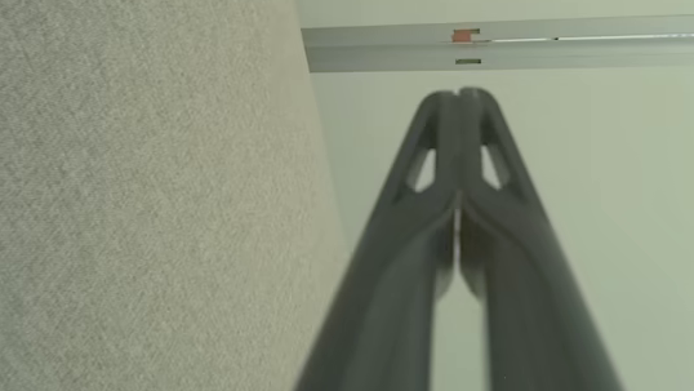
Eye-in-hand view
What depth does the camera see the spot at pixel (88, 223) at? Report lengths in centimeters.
Looks like 24.7 centimeters.
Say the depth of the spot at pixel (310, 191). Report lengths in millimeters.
About 490 millimeters.
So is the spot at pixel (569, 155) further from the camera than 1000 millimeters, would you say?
no
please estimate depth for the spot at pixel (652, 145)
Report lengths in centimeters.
Somewhere near 78.5 centimeters.
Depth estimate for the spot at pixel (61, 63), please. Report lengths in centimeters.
Approximately 22.3 centimeters.
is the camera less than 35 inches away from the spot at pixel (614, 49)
yes
